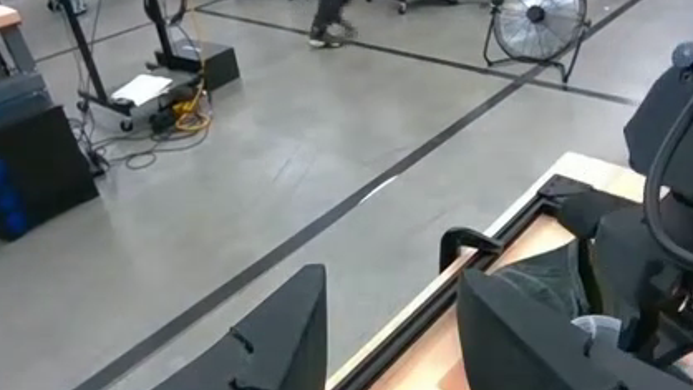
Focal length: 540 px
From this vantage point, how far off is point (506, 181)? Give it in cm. Around 242.3 cm.
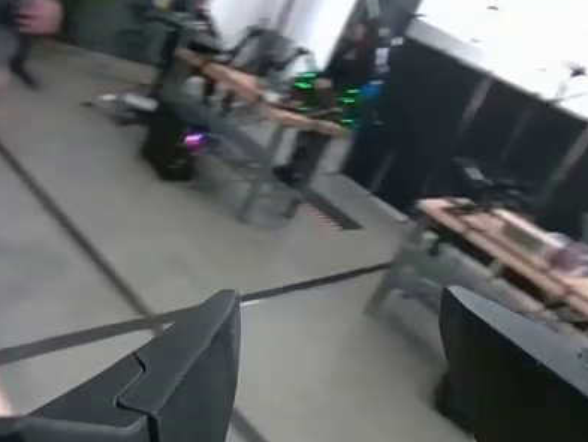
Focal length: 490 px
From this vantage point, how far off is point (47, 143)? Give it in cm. Around 358.0 cm.
